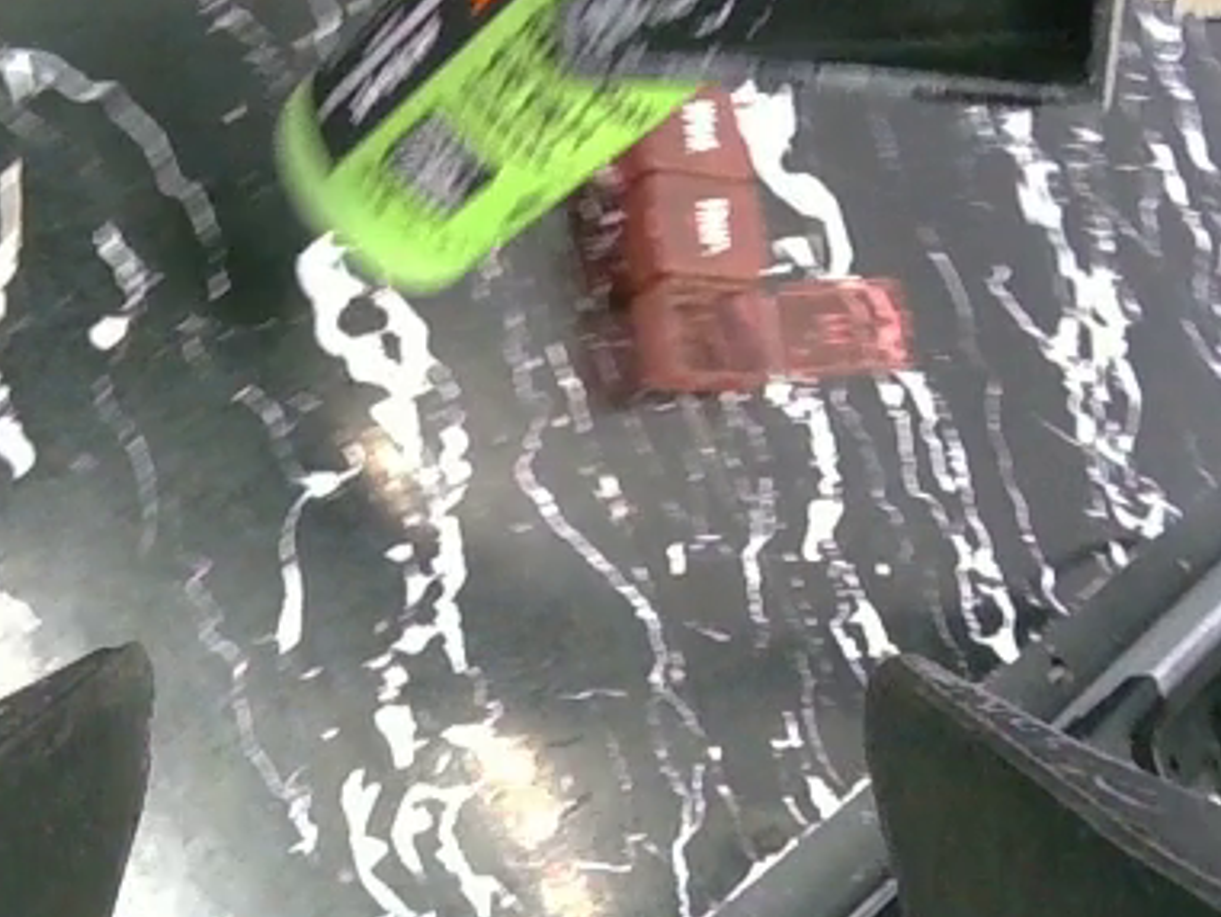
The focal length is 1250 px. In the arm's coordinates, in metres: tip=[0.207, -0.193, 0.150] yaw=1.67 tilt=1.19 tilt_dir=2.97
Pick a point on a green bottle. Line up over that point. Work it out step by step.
Green bottle: pixel (440, 133)
Going straight down, the gripper lands at: (147, 737)
Offset right in the picture ≈ 0.014 m
Offset up in the picture ≈ 0.098 m
Picture right, in the arm's axes = (cos(yaw), sin(yaw)) = (cos(1.67), sin(1.67)) = (-0.099, 0.995)
Picture up, in the arm's axes = (-sin(yaw), cos(yaw)) = (-0.995, -0.099)
Move = offset right × picture right + offset up × picture up = 0.014 × (-0.099, 0.995) + 0.098 × (-0.995, -0.099) = (-0.099, 0.004) m
Goal = tip + move = (0.207, -0.193) + (-0.099, 0.004) = (0.108, -0.189) m
Distance to move = √((-0.099)² + 0.004²) = 0.099 m
Already lined up (within 0.02 m)? 0.099 ≥ 0.02, so no
